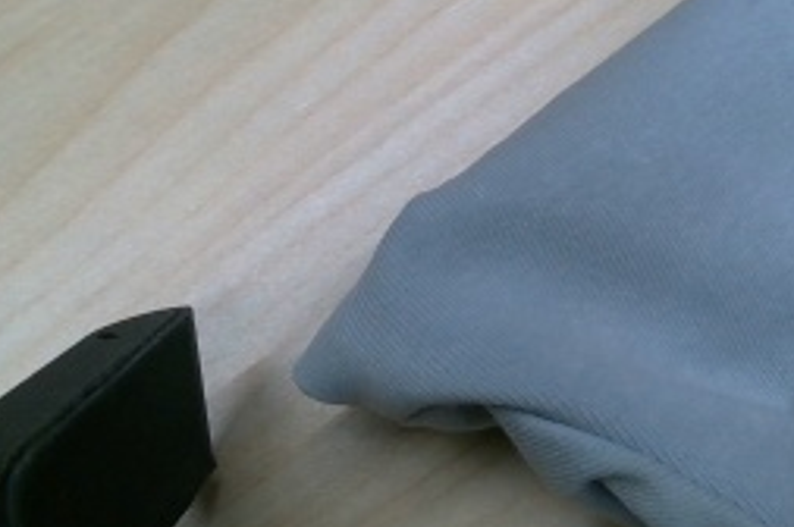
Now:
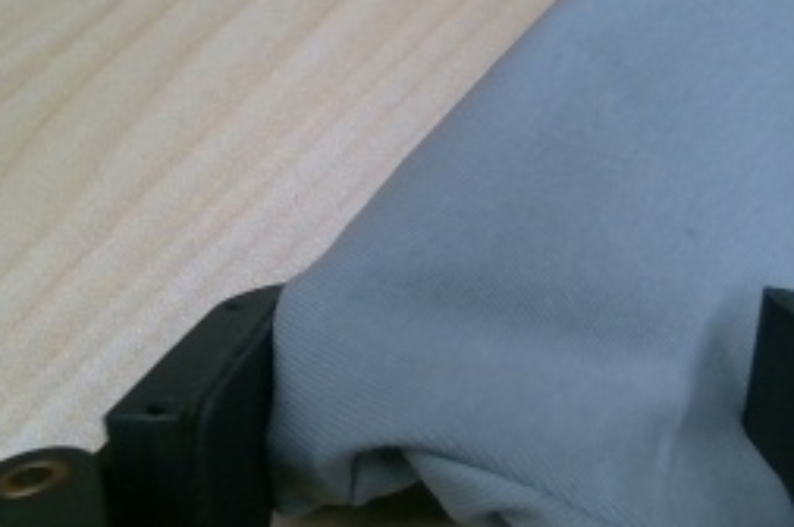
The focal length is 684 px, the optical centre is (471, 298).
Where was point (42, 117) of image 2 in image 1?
out of view
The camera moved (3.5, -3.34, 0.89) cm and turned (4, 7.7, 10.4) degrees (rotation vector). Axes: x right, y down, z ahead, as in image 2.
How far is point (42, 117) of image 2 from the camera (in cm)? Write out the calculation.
Same point in image 1: out of view, so can't triangulate
Estimated depth ≈ 12.3 cm
